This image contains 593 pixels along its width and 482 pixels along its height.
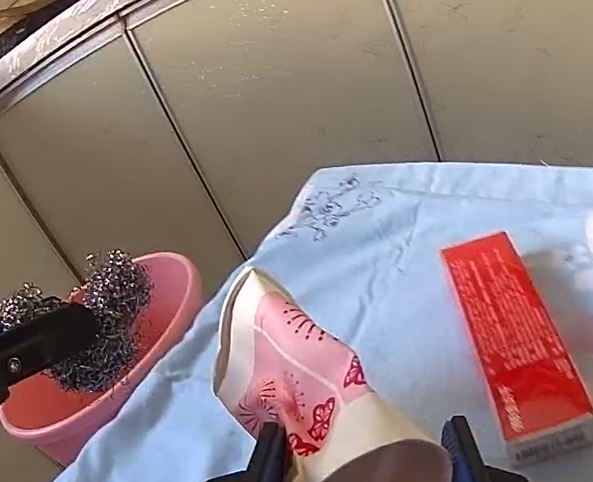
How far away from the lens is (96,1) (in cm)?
71.6

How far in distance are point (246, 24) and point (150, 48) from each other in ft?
0.532

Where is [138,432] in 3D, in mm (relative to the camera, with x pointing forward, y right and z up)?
(300, -105, -119)

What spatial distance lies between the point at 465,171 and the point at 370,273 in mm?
117

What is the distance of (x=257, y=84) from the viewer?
0.787 metres

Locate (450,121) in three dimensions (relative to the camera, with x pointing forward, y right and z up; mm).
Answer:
(779, 241, 196)

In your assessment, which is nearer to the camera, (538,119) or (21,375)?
(21,375)

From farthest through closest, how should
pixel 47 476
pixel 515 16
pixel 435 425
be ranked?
1. pixel 47 476
2. pixel 515 16
3. pixel 435 425

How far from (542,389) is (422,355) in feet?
0.275

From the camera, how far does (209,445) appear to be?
272mm

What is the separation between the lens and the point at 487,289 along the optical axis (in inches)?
9.88

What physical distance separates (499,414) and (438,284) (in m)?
0.124

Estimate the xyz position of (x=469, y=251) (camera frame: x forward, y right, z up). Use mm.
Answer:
(281, 99, -5)

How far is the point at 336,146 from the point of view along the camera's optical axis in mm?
831

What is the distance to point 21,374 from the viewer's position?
6.32 inches

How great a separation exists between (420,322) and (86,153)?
0.790m

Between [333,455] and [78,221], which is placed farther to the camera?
[78,221]

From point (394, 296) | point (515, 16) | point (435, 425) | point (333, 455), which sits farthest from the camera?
point (515, 16)

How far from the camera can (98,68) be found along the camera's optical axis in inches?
31.23

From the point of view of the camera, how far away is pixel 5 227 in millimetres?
880

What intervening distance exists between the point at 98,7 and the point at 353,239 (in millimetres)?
633

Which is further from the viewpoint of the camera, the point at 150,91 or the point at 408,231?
the point at 150,91

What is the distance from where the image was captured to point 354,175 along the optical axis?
0.438m
